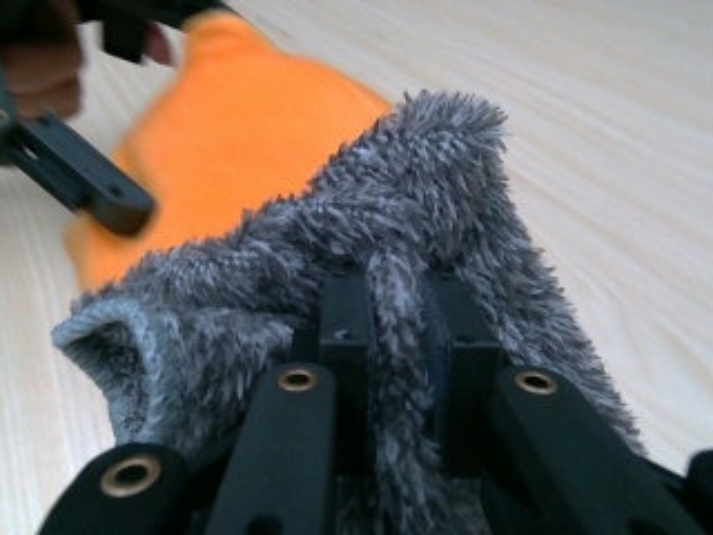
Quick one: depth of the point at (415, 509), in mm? Depth: 74 mm.
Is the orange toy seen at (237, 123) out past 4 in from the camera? yes
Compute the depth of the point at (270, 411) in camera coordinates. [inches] The point at (270, 411) sits about 2.4 in away.
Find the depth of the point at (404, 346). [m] Depth: 0.082 m.
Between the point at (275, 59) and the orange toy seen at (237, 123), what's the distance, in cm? About 2.7 cm.
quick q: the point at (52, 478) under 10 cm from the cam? no
